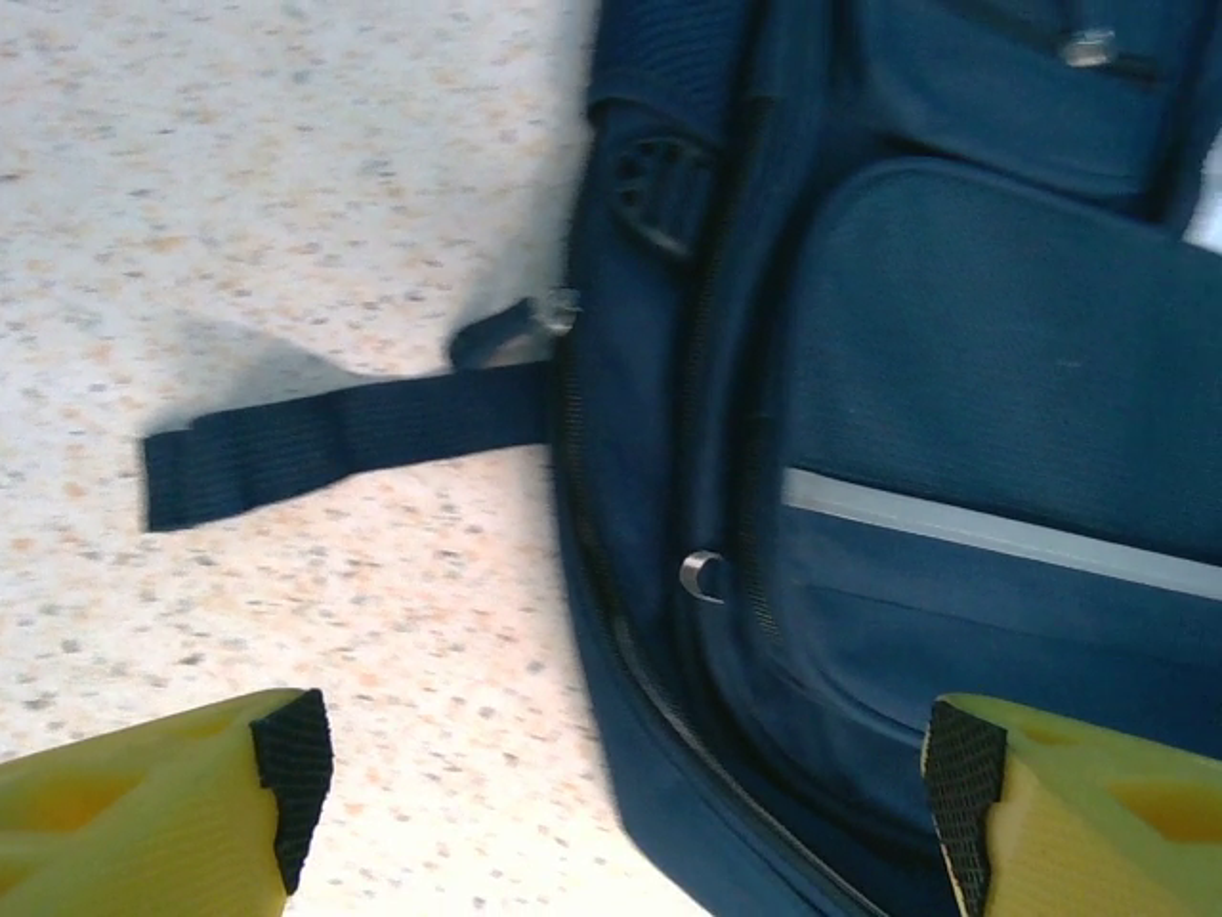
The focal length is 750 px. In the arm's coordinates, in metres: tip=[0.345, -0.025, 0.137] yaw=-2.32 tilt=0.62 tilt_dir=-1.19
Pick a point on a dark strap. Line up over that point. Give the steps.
Dark strap: pixel (235, 463)
Going straight down, the gripper lands at: (496, 608)
Offset right in the image ~ -0.071 m
Offset up in the image ~ 0.041 m
Image right, in the arm's axes = (cos(yaw), sin(yaw)) = (cos(-2.32), sin(-2.32)) = (-0.681, -0.732)
Image up, in the arm's axes = (-sin(yaw), cos(yaw)) = (0.732, -0.681)
Move = offset right * image right + offset up * image up = -0.071 * (-0.681, -0.732) + 0.041 * (0.732, -0.681) = (0.078, 0.024) m
New position = tip + move = (0.345, -0.025) + (0.078, 0.024) = (0.423, -0.001) m
Distance to move = sqrt(0.078**2 + 0.024**2) = 0.082 m
Lined up before moving (within 0.02 m)? 0.082 >= 0.02, so no
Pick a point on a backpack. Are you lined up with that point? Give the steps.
Backpack: pixel (871, 396)
Going straight down, the gripper lands at: (496, 608)
Offset right in the image ~ 0.091 m
Offset up in the image ~ 0.058 m
Image right, in the arm's axes = (cos(yaw), sin(yaw)) = (cos(-2.32), sin(-2.32)) = (-0.681, -0.732)
Image up, in the arm's axes = (-sin(yaw), cos(yaw)) = (0.732, -0.681)
Move = offset right * image right + offset up * image up = 0.091 * (-0.681, -0.732) + 0.058 * (0.732, -0.681) = (-0.020, -0.106) m
New position = tip + move = (0.345, -0.025) + (-0.020, -0.106) = (0.325, -0.131) m
Distance to move = sqrt((-0.020)**2 + (-0.106)**2) = 0.108 m
Lined up (within 0.02 m)? 0.108 >= 0.02, so no
